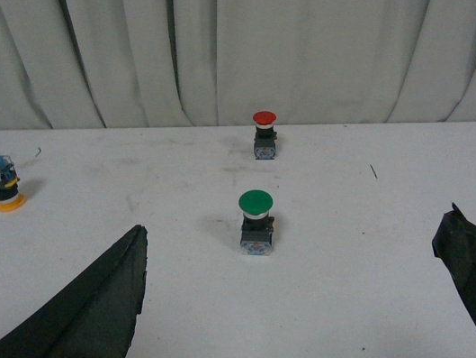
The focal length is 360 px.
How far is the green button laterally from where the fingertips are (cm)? 0.4 cm left
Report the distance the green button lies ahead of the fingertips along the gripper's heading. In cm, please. 24.9 cm
